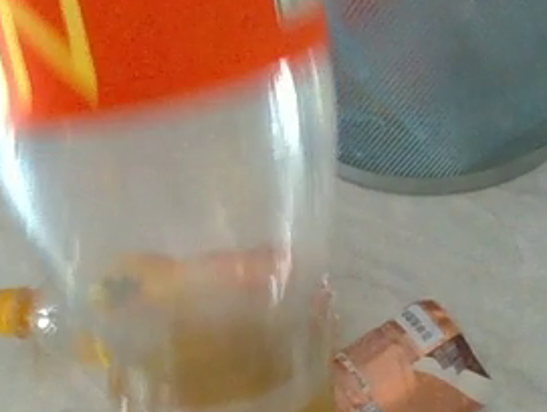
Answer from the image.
Quick one: depth of the point at (138, 23) in cm? Round it. -> 9 cm or so.
What depth would a depth sensor at the camera report for the point at (3, 281) in cm? Round it. -> Close to 55 cm.
Could you estimate how far the point at (398, 73) is from the camera in cm? Round it. -> The depth is 44 cm.
Camera-to-point at (378, 21) range in cm? Round it. -> That's 42 cm.
